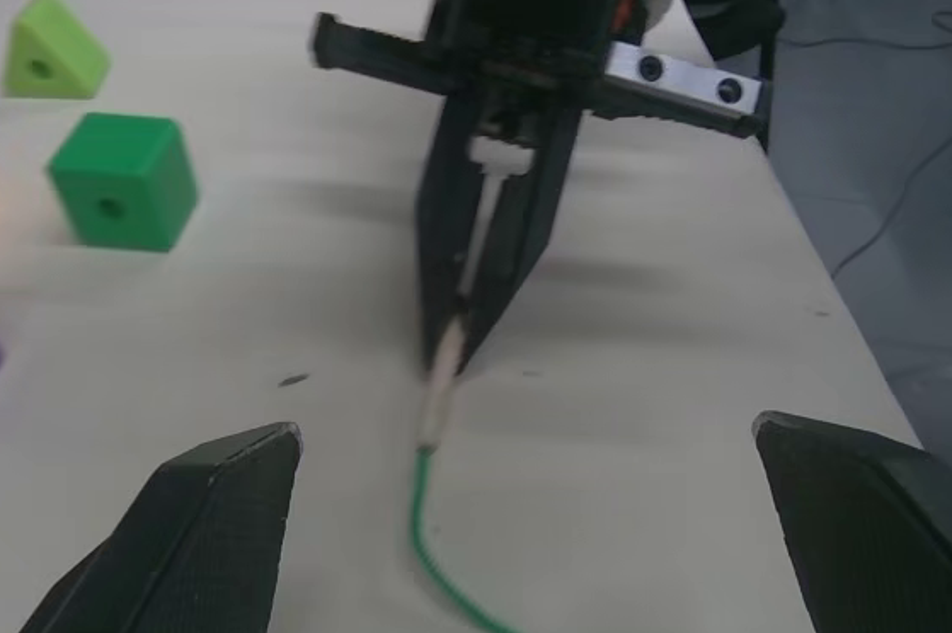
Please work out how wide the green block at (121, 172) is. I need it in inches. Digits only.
1.6
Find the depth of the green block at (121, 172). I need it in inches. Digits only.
7.2
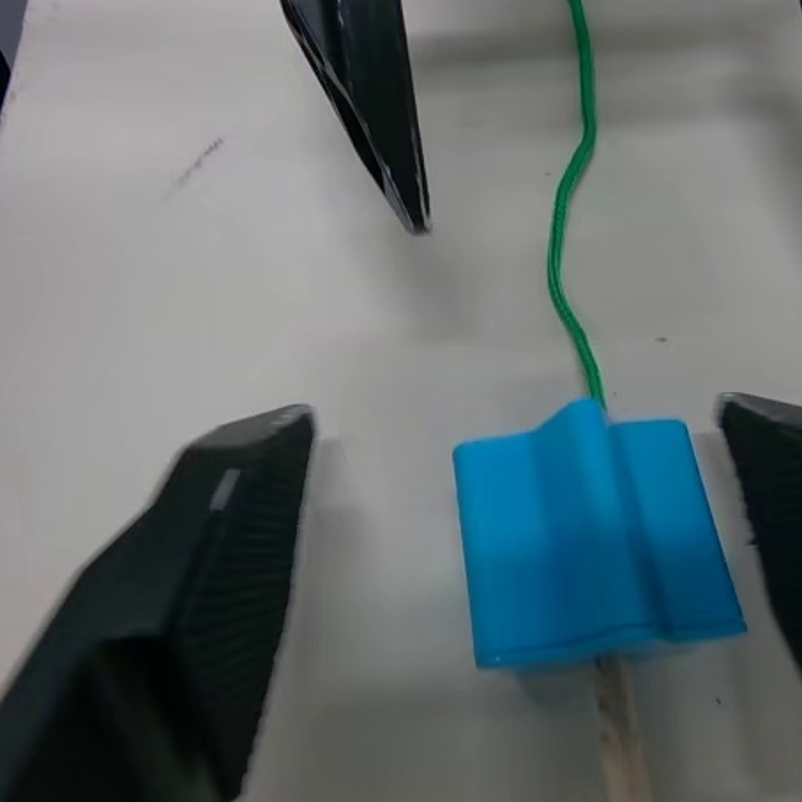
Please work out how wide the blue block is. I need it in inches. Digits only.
1.3
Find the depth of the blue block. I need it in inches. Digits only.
3.4
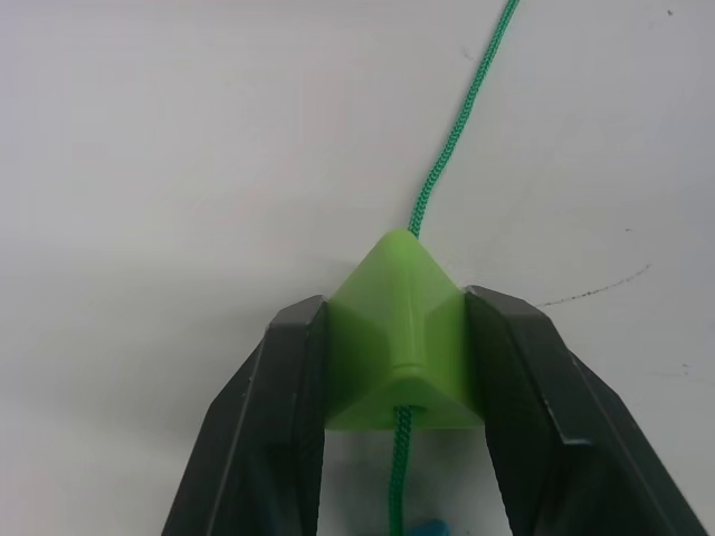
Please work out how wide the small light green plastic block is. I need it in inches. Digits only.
1.1
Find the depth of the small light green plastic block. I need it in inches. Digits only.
3.0
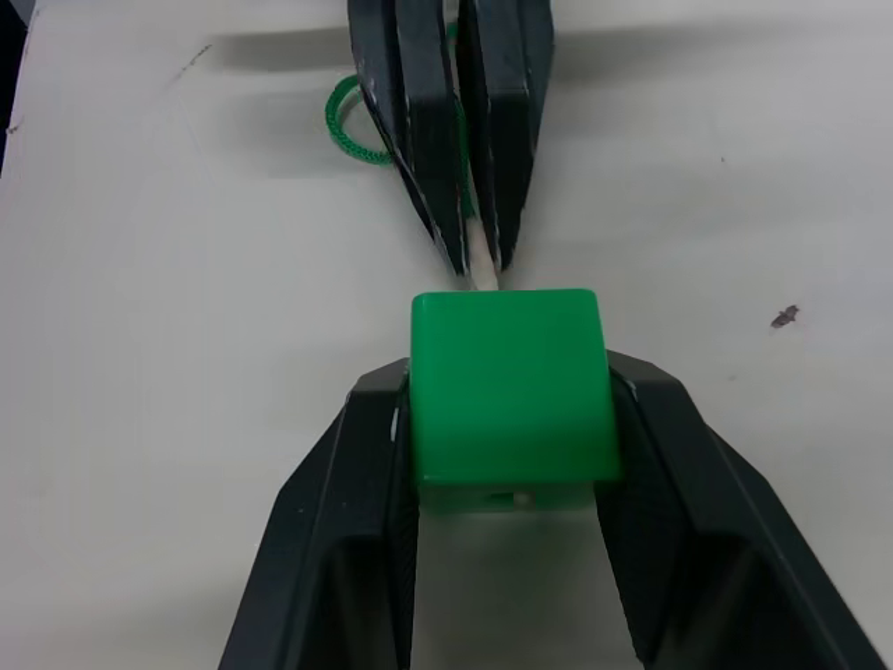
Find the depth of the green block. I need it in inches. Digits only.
2.9
